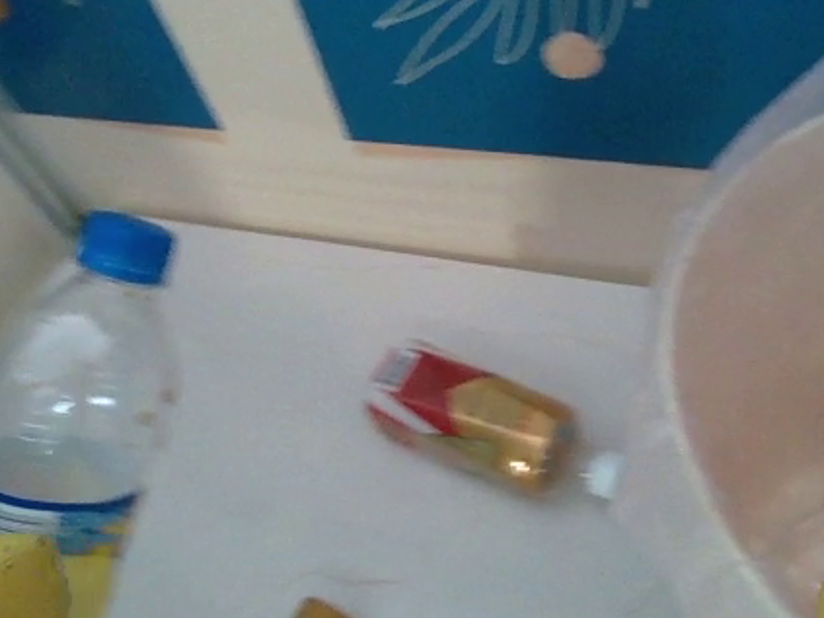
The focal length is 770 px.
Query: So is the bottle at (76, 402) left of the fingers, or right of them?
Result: left
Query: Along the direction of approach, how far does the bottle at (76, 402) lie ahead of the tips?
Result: 0.149 m
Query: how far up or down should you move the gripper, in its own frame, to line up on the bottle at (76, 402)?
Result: down by 0.078 m
